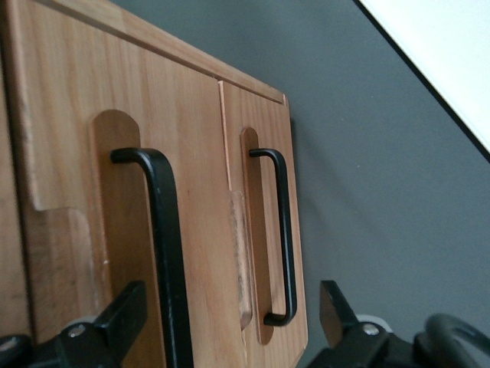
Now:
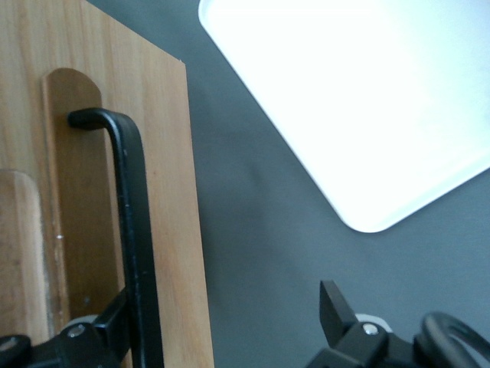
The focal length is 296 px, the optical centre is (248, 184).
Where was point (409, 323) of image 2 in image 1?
out of view
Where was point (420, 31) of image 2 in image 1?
out of view
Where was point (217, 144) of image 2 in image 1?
[365, 130]
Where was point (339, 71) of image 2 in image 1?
out of view
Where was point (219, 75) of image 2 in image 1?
[370, 47]
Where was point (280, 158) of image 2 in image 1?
[456, 146]
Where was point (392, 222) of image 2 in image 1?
out of view
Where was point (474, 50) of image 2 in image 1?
out of view
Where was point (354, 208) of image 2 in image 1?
out of view
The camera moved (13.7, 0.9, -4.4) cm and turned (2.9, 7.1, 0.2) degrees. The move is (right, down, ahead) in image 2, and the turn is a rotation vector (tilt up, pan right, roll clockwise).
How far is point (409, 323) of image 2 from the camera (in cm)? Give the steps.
In image 1: out of view, so can't triangulate
Estimated depth ~ 32.3 cm
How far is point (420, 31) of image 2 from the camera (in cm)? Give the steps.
In image 1: out of view, so can't triangulate
Estimated depth ~ 30.5 cm
